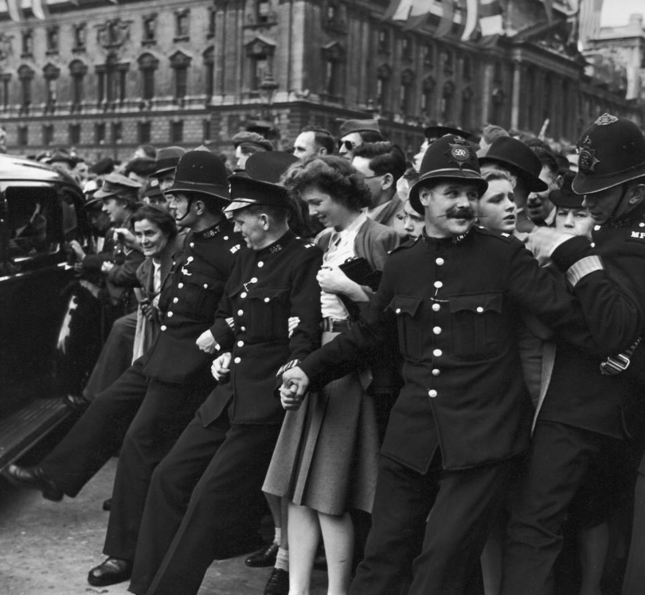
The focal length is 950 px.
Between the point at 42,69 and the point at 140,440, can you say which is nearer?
the point at 140,440

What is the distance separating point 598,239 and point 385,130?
55109 mm

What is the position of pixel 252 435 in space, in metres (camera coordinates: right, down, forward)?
(-0.35, 0.69, 4.75)

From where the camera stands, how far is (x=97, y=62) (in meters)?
61.3

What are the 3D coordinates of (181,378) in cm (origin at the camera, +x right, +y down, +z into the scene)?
(-79, 45, 532)

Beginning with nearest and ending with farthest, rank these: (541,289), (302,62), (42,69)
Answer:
1. (541,289)
2. (302,62)
3. (42,69)

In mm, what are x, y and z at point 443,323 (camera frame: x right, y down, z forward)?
(492, 104, 3877)

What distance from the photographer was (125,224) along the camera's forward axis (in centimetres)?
802

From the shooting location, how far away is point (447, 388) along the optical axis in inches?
151

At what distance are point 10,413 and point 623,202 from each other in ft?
15.6

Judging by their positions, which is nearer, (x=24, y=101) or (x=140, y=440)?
(x=140, y=440)

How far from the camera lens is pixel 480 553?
3.85 meters

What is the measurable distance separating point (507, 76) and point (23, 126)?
3565 centimetres

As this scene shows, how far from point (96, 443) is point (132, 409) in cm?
30

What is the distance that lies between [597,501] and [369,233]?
1685 millimetres

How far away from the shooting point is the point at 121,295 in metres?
7.30

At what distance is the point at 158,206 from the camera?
627 cm

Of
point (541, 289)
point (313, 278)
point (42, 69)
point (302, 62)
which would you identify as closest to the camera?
point (541, 289)

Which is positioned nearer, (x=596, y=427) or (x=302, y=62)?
(x=596, y=427)

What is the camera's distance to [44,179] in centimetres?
749

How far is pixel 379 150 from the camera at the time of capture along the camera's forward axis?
592 centimetres

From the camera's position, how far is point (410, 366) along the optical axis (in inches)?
159

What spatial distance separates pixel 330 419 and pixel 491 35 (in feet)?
162
